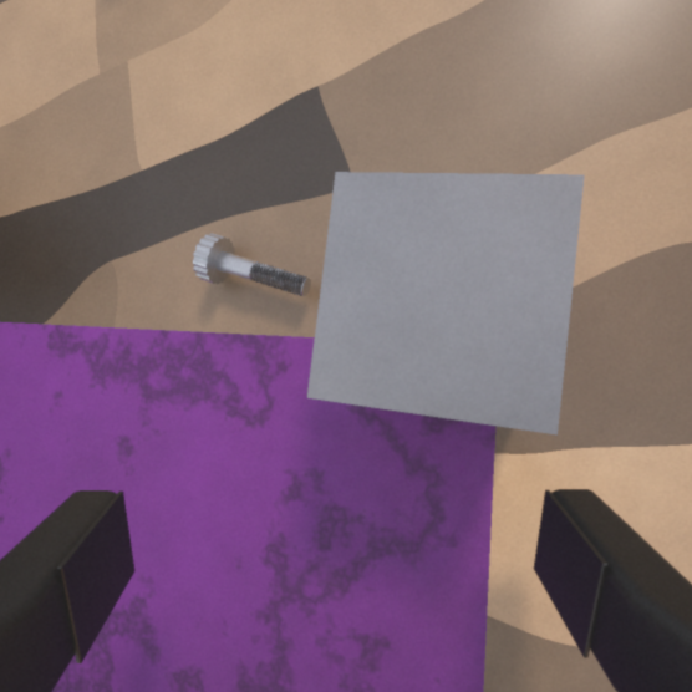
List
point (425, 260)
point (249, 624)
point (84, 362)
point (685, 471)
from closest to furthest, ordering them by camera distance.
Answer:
point (425, 260), point (685, 471), point (249, 624), point (84, 362)

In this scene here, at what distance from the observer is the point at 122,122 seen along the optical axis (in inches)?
5.95

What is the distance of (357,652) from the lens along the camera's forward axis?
0.394 ft

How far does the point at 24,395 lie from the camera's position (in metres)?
0.154

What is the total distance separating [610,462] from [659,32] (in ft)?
0.363

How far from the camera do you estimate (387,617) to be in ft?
0.390

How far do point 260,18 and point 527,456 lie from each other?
0.513 feet

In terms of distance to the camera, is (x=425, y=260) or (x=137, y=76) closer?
(x=425, y=260)

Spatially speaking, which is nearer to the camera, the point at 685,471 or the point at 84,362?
the point at 685,471

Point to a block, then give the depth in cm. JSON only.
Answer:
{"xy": [448, 295], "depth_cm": 7.7}

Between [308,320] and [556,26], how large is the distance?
0.105 m

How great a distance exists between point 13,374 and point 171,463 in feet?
0.234

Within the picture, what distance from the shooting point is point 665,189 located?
109mm

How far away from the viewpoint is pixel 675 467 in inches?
4.13

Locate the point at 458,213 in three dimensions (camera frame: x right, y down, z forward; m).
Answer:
(0.020, -0.024, 0.078)

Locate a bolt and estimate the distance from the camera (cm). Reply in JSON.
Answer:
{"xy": [222, 261], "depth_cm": 12.7}

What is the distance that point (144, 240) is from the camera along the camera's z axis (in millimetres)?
146

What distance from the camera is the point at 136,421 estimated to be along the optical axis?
142mm

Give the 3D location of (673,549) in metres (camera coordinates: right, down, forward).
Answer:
(0.078, 0.048, 0.104)
